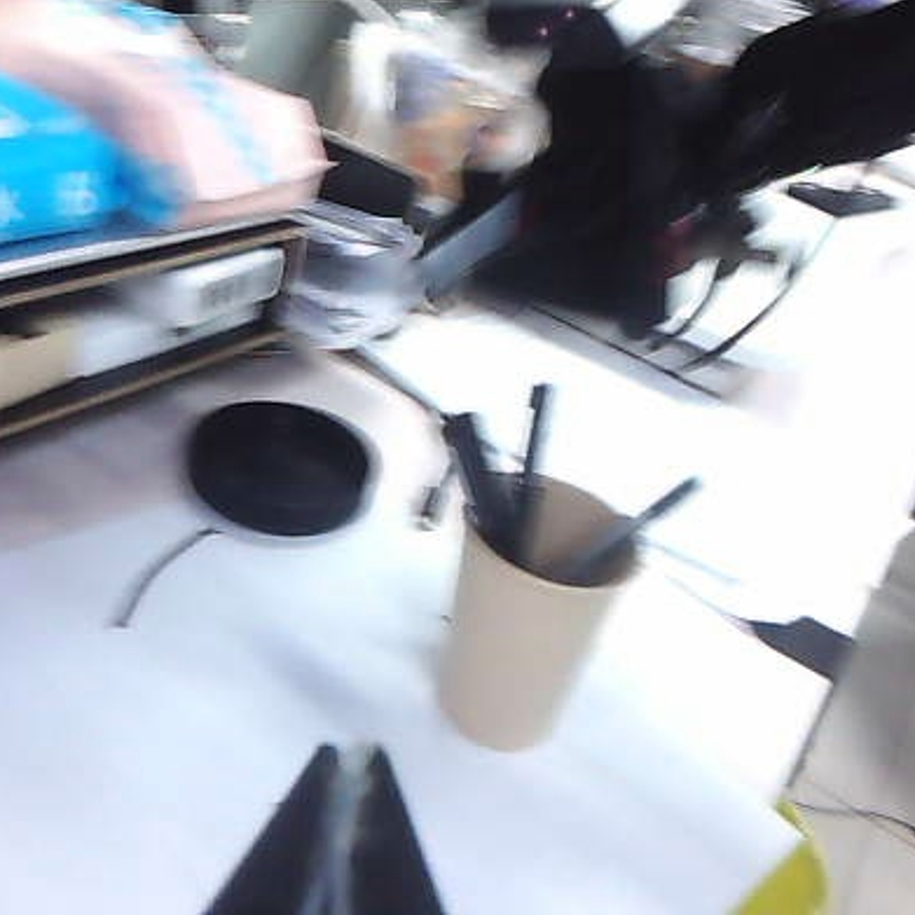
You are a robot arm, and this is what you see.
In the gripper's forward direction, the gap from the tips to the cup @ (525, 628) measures 0.23 m.
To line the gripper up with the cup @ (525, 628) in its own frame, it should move 0.03 m to the right and 0.20 m down.
